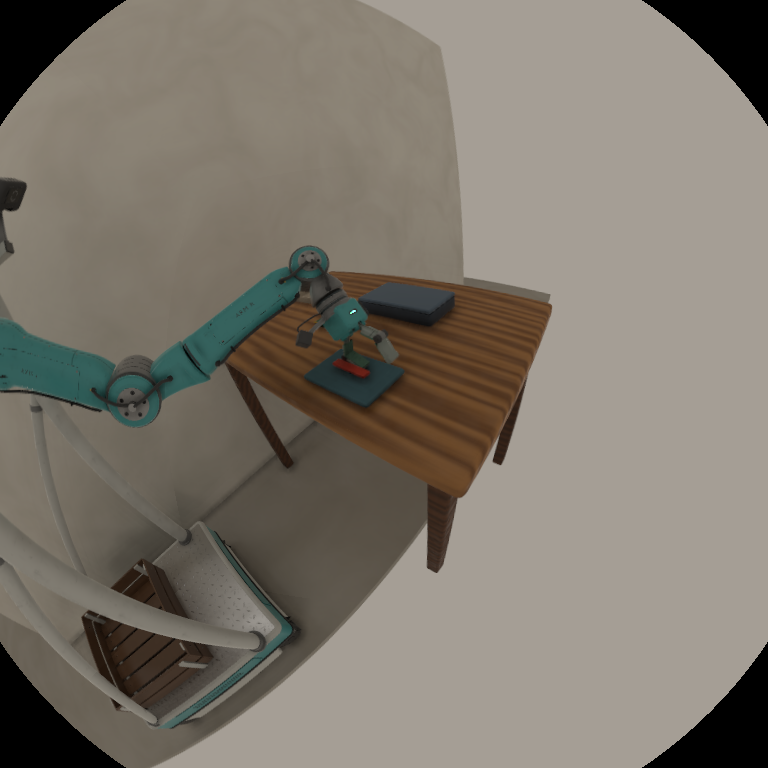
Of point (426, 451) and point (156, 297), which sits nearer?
point (426, 451)

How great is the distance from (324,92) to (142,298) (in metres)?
1.286

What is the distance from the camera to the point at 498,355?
21.87 inches

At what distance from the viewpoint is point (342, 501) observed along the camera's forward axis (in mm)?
1167

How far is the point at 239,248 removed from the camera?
0.923 m

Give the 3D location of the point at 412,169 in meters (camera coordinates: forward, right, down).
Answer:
(1.525, 0.197, -1.483)

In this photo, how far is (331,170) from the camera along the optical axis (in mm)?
1091

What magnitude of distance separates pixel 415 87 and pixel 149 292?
217.3cm

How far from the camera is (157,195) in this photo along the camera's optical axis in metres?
0.572

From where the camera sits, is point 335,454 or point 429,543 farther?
point 335,454

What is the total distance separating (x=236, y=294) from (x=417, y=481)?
1.125 meters

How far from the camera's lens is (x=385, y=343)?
0.472 m

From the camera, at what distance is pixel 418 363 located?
568 mm

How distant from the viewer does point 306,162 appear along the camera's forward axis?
0.971m

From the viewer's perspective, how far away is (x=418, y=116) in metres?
1.346

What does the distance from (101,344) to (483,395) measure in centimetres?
115.5

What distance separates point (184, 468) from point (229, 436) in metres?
0.272

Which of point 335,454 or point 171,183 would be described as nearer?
point 171,183

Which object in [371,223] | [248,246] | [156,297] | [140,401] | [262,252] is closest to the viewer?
[140,401]

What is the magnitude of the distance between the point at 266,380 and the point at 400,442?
36.1cm

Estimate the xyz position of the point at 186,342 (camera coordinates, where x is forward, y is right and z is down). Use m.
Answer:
(0.386, -0.333, -0.070)

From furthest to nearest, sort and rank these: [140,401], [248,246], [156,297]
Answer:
[248,246], [156,297], [140,401]

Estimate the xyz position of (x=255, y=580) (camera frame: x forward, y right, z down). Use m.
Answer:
(0.874, -0.536, 0.819)
